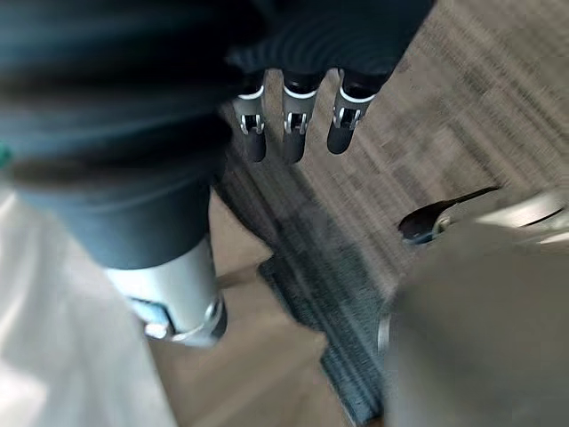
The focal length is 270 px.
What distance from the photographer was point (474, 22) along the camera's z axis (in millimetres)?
500

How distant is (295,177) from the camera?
2.372 feet

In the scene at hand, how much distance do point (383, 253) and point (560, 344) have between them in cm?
53.2

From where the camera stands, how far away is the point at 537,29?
0.451 meters

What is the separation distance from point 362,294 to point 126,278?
620 millimetres

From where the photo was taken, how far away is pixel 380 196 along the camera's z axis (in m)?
0.606

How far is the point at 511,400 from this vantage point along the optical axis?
0.315 ft

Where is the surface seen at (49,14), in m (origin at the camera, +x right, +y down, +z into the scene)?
(-0.032, -0.030, 0.037)

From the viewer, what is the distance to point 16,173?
0.069m

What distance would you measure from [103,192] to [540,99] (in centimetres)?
66.5

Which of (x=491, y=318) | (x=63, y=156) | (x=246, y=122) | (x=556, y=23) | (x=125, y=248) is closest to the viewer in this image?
(x=63, y=156)

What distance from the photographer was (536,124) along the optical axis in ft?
1.507

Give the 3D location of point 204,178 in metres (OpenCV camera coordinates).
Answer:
(-0.024, -0.015, 0.088)

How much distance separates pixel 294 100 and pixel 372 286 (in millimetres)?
579

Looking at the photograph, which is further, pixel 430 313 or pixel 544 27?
pixel 544 27

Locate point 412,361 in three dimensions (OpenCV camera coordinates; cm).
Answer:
(6.6, 6.7, 13.0)

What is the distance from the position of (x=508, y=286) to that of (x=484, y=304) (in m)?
0.014

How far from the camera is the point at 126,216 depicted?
0.084 metres

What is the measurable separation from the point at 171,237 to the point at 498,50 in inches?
26.39

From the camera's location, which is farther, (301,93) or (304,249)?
(304,249)

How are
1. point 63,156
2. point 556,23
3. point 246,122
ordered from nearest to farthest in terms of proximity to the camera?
point 63,156, point 246,122, point 556,23

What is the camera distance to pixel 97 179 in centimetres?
7.0

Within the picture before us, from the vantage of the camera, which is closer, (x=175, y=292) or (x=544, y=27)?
(x=175, y=292)
